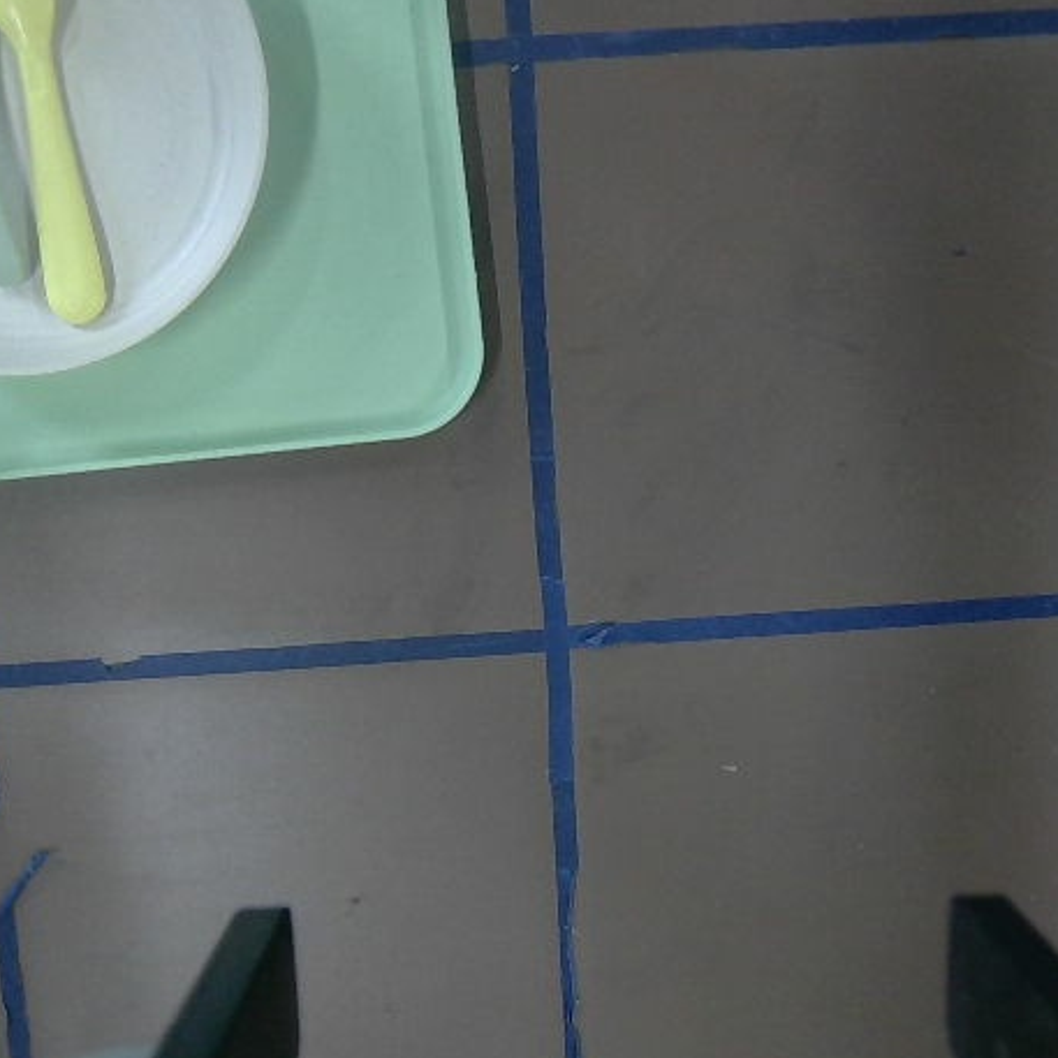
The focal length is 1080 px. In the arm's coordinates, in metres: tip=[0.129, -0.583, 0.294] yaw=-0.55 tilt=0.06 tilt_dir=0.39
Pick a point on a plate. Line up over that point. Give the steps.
Plate: pixel (163, 56)
Where the gripper would land: (546, 639)
Error right in the image: about -0.144 m
Error up in the image: about 0.231 m
Image right, in the arm's axes = (cos(yaw), sin(yaw)) = (cos(-0.55), sin(-0.55)) = (0.853, -0.523)
Image up, in the arm's axes = (-sin(yaw), cos(yaw)) = (0.523, 0.853)
Move = error right * image right + error up * image up = -0.144 * (0.853, -0.523) + 0.231 * (0.523, 0.853) = (-0.002, 0.272) m
Goal = tip + move = (0.129, -0.583) + (-0.002, 0.272) = (0.127, -0.311) m
Distance to move = sqrt((-0.002)^2 + 0.272^2) = 0.272 m
Already lined up (within 0.02 m)? 0.272 >= 0.02, so no
